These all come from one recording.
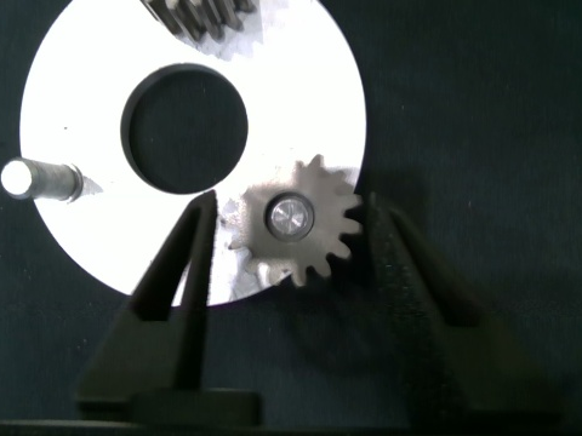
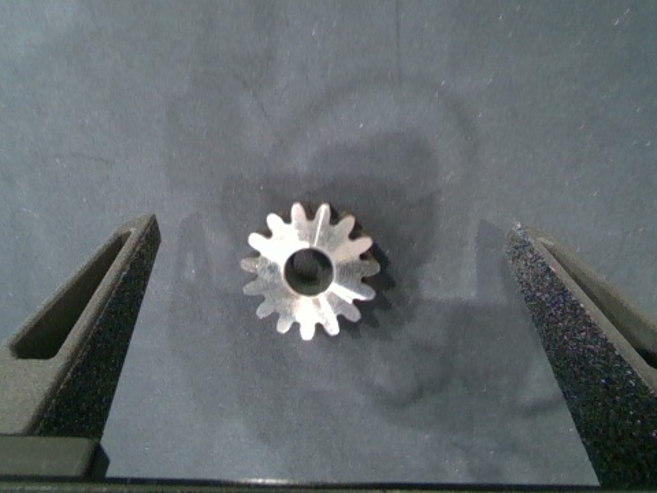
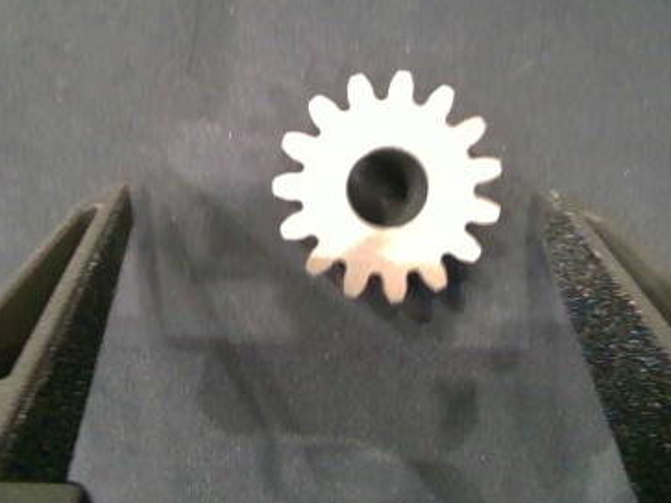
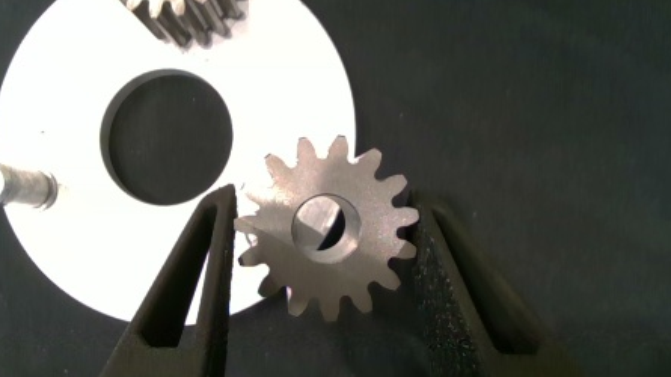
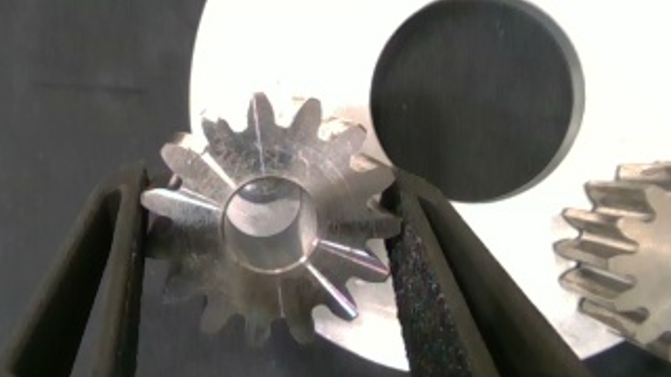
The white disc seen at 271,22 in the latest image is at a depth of 6.5 inches.
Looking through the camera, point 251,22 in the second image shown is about 5.8 inches away.
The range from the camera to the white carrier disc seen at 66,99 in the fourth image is 6.8 inches.
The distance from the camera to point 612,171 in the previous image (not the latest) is 7.2 inches.
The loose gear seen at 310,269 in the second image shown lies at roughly 5.8 inches from the camera.
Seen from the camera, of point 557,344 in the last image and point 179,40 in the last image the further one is point 179,40 in the last image.
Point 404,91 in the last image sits 6.9 inches from the camera.
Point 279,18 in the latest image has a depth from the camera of 6.5 inches.
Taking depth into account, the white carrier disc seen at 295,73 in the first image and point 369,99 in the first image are 1.2 inches apart.
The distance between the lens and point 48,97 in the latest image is 6.6 inches.
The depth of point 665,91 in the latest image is 7.0 inches.
